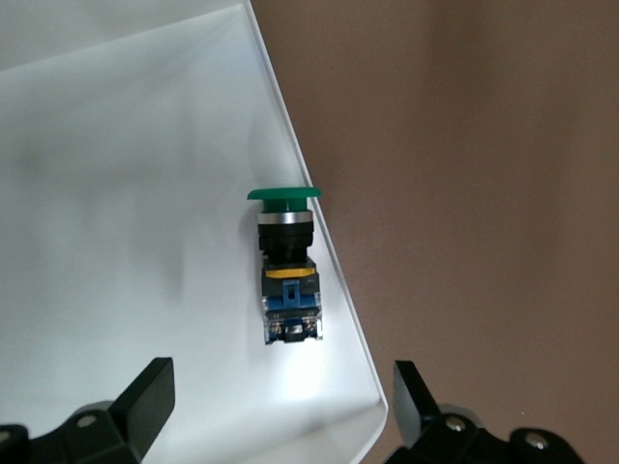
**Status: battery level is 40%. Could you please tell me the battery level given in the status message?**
It is 40%.

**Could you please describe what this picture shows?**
A push-button switch with a green cap lies in a white tray on a brown surface, with two black gripper fingers visible at the bottom of the view.

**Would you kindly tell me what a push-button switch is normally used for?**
It is normally pressed to control an electrical circuit, such as starting a machine.

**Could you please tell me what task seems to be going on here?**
The gripper seems to be getting ready to pick up the item in front of it, or to have just put it down.

**How far ahead, along the approach direction, is the green-capped button at [286, 261] from the gripper fingers in millimeters? Leave out the unit.**
33

**L/R offset to the green-capped button at [286, 261] from the tips in millimeters? Leave out the unit. Use signs: + is right.**
-2

**Looking through the gripper camera, what's the vertical distance between the gripper's aim line and the green-capped button at [286, 261] in millimeters? Leave out the unit. Count up as positive.**
+42

